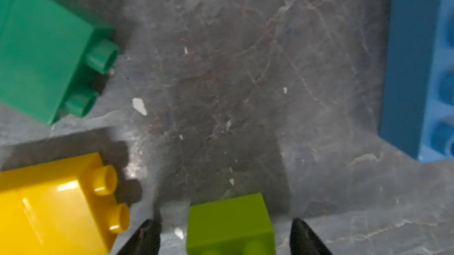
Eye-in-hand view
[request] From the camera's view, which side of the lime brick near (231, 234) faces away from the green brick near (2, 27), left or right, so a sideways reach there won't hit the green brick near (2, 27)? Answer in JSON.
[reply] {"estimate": "right"}
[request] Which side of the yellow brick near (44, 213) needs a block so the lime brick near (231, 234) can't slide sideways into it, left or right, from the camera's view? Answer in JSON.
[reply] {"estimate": "right"}
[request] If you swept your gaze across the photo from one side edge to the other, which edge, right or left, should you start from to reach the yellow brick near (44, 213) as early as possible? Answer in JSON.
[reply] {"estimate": "left"}
